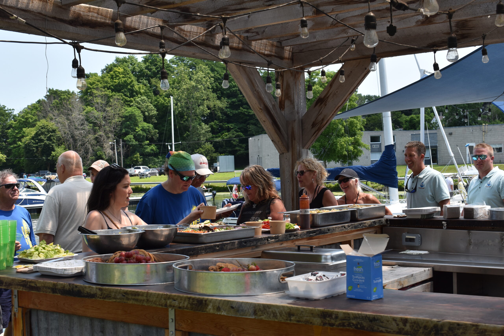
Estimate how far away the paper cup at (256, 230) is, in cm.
320.3
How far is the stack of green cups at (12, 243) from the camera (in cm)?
247.5
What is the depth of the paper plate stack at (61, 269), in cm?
226.4
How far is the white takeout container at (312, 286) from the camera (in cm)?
177.1
